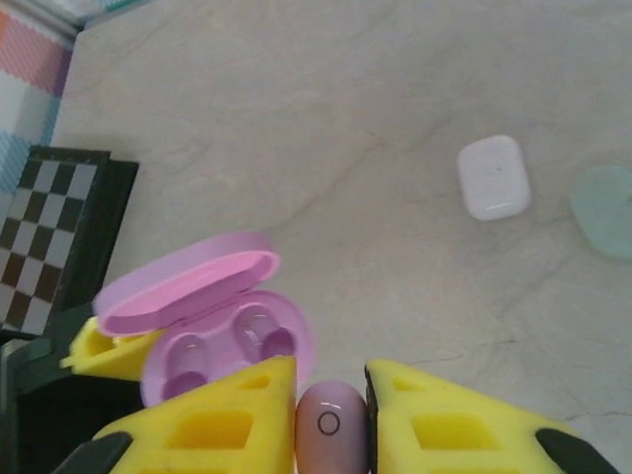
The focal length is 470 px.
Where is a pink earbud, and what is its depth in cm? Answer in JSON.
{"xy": [330, 433], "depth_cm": 8.9}
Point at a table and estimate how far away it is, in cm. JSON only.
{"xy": [426, 36], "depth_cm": 41.0}
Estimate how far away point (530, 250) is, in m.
0.322
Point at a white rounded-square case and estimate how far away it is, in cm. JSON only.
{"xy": [493, 177], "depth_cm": 32.7}
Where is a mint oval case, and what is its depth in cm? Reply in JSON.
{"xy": [615, 211], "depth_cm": 28.1}
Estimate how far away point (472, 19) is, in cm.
39.3
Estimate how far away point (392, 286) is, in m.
0.365
